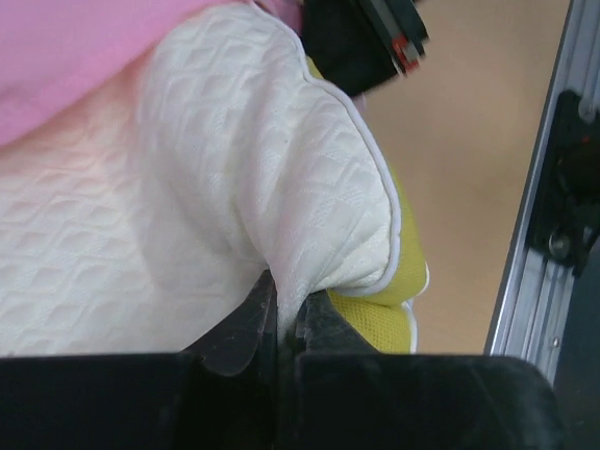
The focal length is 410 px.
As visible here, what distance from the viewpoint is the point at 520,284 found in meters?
0.406

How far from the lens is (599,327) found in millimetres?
442

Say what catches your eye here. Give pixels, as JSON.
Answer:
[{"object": "pillow", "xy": [234, 188]}]

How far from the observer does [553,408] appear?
0.100ft

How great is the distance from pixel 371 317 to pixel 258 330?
5.5 cm

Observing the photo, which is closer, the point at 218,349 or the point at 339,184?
the point at 218,349

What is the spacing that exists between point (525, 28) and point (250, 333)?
20.60 inches

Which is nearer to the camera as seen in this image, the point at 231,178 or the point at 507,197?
the point at 231,178

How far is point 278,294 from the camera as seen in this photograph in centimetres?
11.5

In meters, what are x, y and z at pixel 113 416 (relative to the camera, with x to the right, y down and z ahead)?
(-0.014, 0.015, 0.031)

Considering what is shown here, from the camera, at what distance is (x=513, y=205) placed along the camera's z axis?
0.417m

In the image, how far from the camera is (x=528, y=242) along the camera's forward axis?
0.418 meters

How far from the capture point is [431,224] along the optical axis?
37.3 cm

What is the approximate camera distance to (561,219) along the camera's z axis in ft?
1.440

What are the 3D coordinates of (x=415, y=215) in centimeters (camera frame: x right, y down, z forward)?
(10.4, -0.9, 36.7)

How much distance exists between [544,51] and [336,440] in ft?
1.862

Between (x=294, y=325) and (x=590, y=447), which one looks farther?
(x=590, y=447)

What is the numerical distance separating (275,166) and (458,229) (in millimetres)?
294
